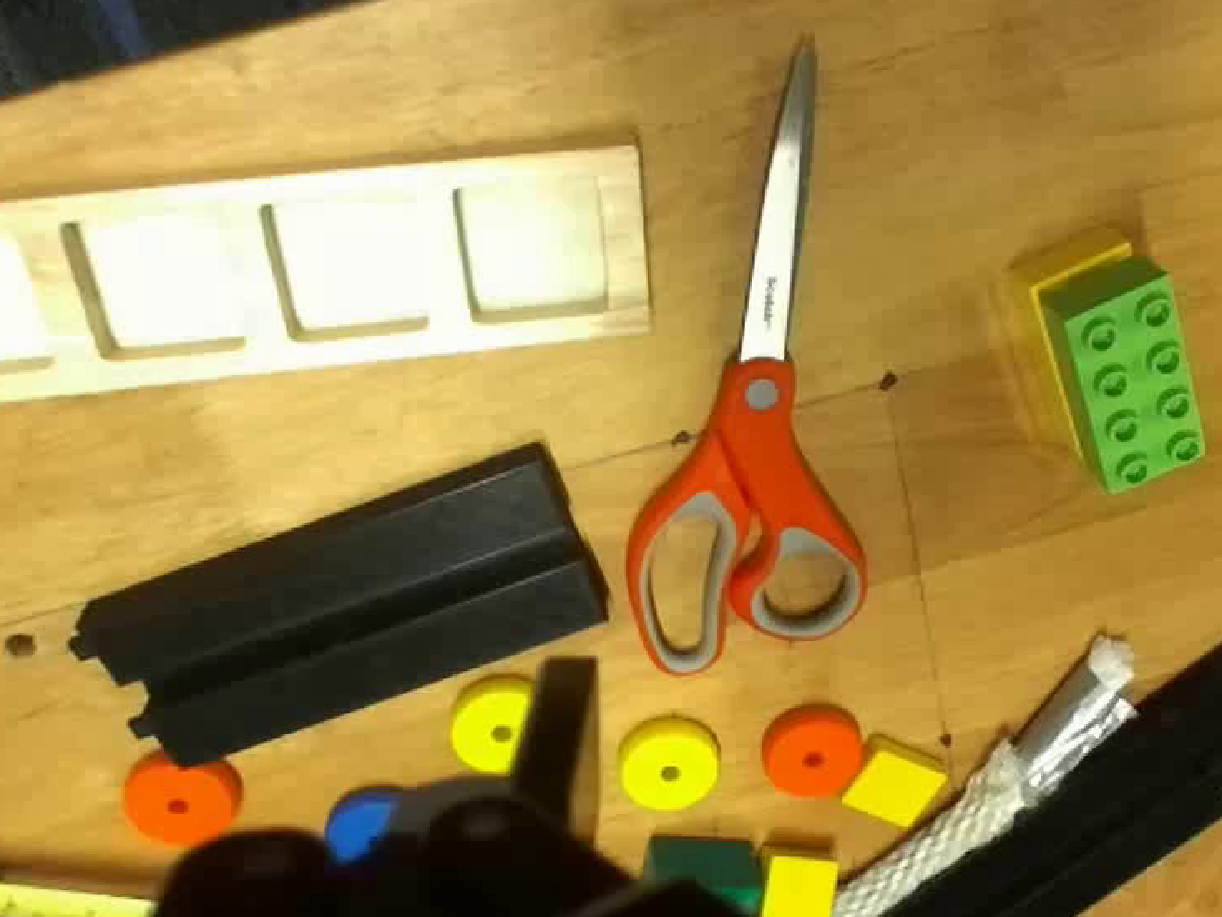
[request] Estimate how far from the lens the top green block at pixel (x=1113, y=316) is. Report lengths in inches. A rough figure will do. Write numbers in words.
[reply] fourteen inches
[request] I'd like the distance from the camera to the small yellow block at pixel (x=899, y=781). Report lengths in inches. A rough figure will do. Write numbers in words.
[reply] eighteen inches
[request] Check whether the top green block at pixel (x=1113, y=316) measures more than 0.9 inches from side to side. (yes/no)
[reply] yes
